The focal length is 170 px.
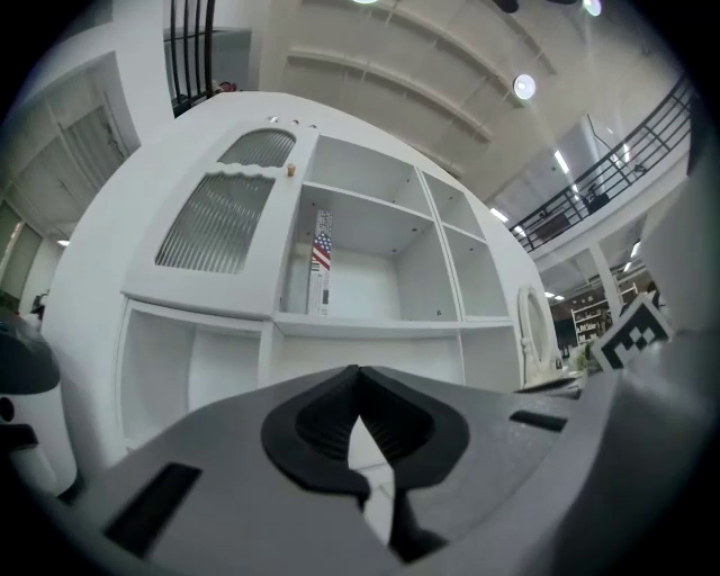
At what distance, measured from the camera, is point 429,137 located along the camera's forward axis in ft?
11.884

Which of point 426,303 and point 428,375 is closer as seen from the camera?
point 426,303

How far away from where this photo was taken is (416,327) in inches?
12.57

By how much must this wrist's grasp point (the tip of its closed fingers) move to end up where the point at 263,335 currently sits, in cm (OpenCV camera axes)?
(-14.9, 2.0, 11.3)

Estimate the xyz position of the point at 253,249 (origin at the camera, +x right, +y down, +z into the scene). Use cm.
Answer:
(-17.2, -5.9, 24.6)

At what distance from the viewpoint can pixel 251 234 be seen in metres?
0.257

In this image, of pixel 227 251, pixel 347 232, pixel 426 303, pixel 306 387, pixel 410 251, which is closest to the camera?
pixel 306 387

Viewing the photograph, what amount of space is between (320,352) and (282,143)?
620 mm

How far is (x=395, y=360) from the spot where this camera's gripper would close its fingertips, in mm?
470

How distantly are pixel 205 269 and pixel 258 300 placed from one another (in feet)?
0.351

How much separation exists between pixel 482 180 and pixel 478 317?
594.4 cm

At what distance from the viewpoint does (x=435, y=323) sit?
0.335m

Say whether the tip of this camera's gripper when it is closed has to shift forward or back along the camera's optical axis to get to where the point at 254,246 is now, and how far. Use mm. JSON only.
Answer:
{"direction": "forward", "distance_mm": 137}

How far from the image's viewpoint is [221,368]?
1.103ft

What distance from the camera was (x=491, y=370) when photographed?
0.486 meters

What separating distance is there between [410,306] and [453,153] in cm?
593.5

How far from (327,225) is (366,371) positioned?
1.096 ft

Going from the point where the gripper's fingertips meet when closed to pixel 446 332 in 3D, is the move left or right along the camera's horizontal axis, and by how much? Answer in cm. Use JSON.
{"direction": "right", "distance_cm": 23.3}

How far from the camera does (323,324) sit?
264mm

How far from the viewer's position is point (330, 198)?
0.397 metres

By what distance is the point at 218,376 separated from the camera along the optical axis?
326mm

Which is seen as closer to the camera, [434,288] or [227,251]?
[227,251]

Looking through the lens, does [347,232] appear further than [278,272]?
Yes

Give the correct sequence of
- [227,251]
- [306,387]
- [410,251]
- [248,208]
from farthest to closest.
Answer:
1. [410,251]
2. [248,208]
3. [227,251]
4. [306,387]

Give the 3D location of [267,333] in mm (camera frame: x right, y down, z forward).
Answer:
(-137, 71, 226)

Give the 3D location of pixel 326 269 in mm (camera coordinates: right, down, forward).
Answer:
(-64, -32, 322)

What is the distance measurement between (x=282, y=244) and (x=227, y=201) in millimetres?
163
